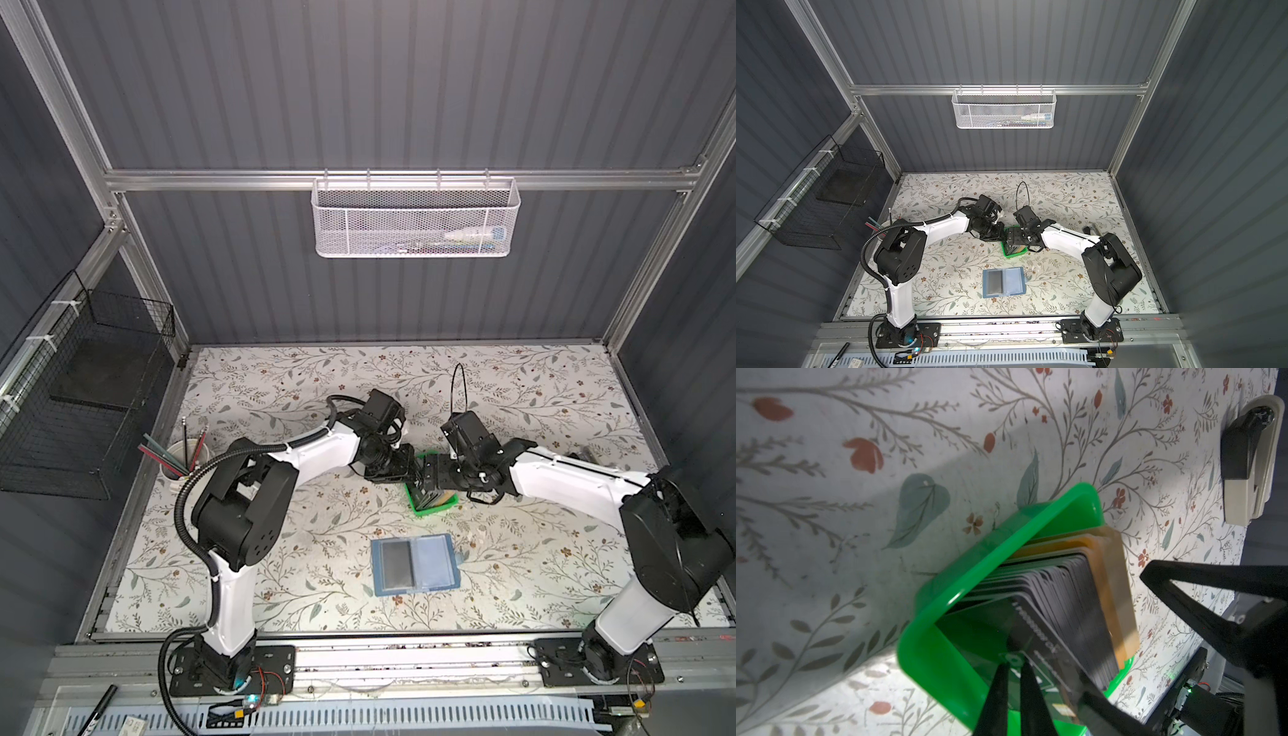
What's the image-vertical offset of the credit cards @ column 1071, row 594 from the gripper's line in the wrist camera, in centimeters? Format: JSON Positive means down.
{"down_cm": -3.5}
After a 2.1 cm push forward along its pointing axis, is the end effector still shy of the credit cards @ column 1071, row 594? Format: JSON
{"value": false}
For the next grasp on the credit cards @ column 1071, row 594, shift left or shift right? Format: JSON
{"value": "right"}
